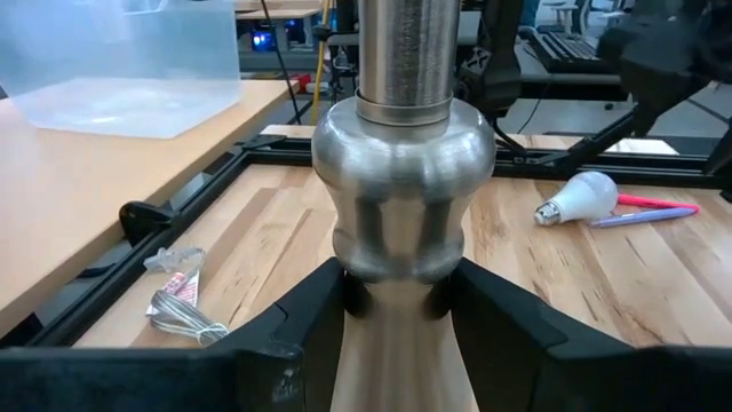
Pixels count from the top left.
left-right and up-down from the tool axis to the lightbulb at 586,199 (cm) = 25.5 to the right and 8.7 down
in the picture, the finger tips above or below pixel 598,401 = above
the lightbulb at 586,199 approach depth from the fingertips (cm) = 33.4
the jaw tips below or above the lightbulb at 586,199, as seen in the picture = below
